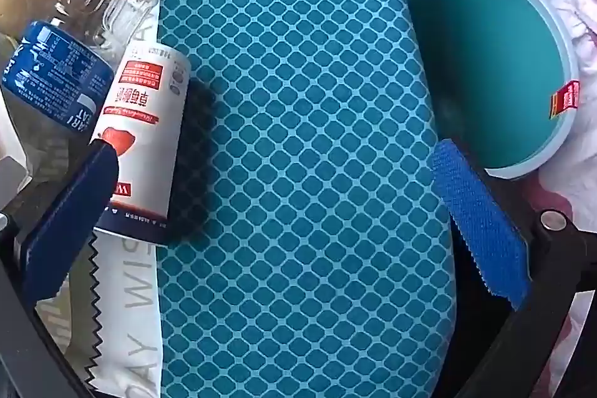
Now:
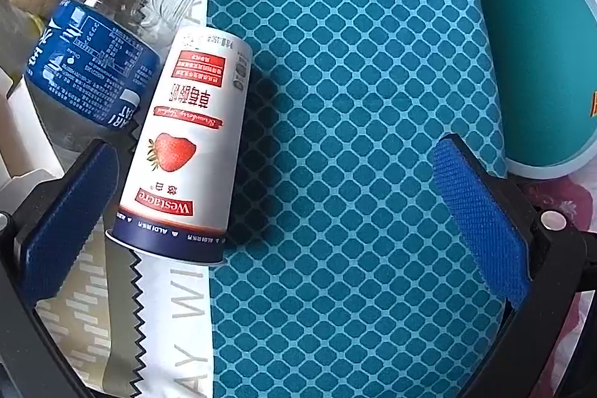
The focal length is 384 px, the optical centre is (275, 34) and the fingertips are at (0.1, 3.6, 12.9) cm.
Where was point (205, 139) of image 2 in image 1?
[144, 132]
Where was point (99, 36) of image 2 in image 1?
[60, 48]
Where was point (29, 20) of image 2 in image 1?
[6, 41]
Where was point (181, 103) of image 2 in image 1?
[125, 102]
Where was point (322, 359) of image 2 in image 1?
[265, 350]
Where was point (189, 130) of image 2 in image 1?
[130, 124]
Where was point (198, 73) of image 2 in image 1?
[139, 78]
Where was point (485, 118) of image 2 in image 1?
[415, 118]
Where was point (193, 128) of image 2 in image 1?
[133, 123]
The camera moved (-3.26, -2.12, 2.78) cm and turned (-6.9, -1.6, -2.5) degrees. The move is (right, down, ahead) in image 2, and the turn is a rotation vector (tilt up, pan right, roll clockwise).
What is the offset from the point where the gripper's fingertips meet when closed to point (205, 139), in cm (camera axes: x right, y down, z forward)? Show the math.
Match in image 1: (144, 132)
Lens distortion: small
Corrected for the turn = (144, 132) rotated by (6.9, 1.6, 2.5) degrees = (156, 78)
Parallax in y = 78 - 139 = -61 px
Pixels from centre = 78 - 34 = 44 px
Depth = (focal length * move down - pixels from centre * move ahead) / parallax = (384 * (-2.12) - 44 * 2.78) / (-61) = (-814.08 - 122.32) / (-61) = -936.4 / (-61) = 15.4 cm
Right of the camera ~ -2.9 cm
Down from the camera ~ 4.3 cm
Offset = (right, down, depth) - fingertips = (-2.9, 4.3, 15.4) - (0.1, 3.6, 12.9) = (-3.0, 0.7, 2.5) cm
Between the fingers? no
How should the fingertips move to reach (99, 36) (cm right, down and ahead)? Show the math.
Match in image 1: (60, 48)
Lens distortion: noticeable, but triangulation still works here
Corrected for the turn = (60, 48) rotated by (6.9, 1.6, 2.5) degrees = (74, -7)
Parallax in y = -7 - 36 = -43 px
Pixels from centre = -7 - 34 = -41 px
Depth = (focal length * move down - pixels from centre * move ahead) / parallax = (384 * (-2.12) - (-41) * 2.78) / (-43) = (-814.08 - (-113.98)) / (-43) = -700.1 / (-43) = 16.3 cm
Right of the camera ~ -8.1 cm
Down from the camera ~ 0.1 cm
Offset = (right, down, depth) - fingertips = (-8.1, 0.1, 16.3) - (0.1, 3.6, 12.9) = (-8.2, -3.5, 3.4) cm
Between the fingers? no
